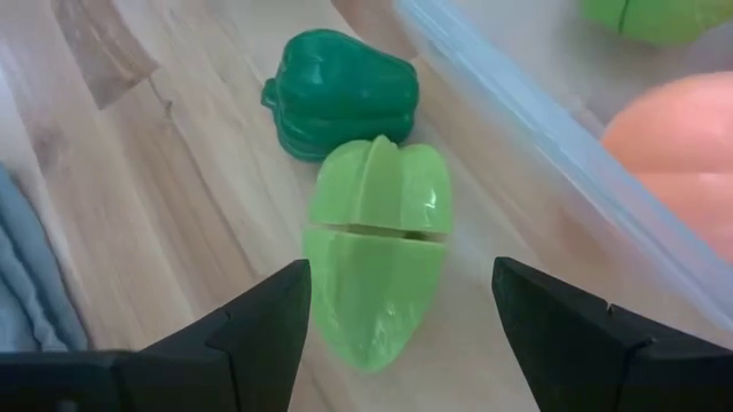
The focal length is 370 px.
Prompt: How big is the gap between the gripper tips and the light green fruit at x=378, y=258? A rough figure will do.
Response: 1 centimeter

